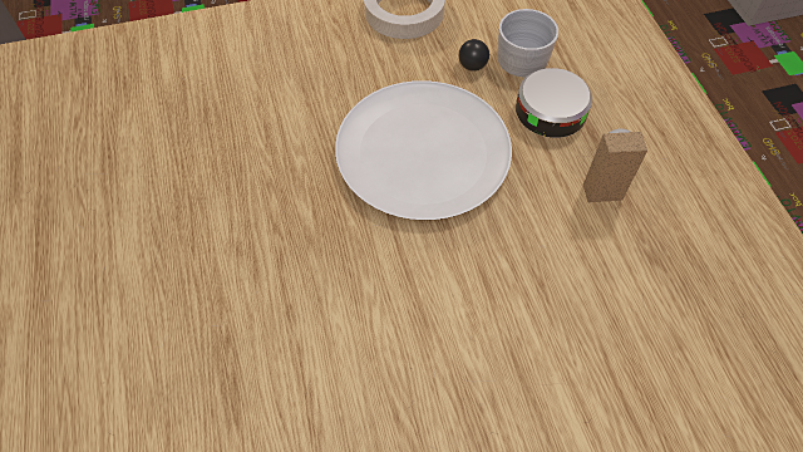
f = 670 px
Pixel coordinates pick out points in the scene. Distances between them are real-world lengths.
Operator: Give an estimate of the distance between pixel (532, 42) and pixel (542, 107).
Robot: Approx. 0.143 m
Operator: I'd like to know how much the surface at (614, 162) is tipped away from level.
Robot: Approx. 90°
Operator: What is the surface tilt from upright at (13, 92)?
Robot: Approx. 90°
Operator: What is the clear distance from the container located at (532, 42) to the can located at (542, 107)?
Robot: Approx. 0.016 m
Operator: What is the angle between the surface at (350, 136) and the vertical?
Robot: Approx. 69°
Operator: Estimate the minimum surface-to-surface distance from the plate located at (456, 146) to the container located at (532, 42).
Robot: Approx. 0.066 m
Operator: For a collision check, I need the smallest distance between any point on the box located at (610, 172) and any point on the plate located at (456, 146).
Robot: Approx. 0.083 m
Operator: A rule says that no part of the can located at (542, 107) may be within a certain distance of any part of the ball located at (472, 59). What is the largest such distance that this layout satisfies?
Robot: Approx. 0.056 m
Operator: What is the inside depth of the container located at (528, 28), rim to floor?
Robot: Approx. 0.045 m
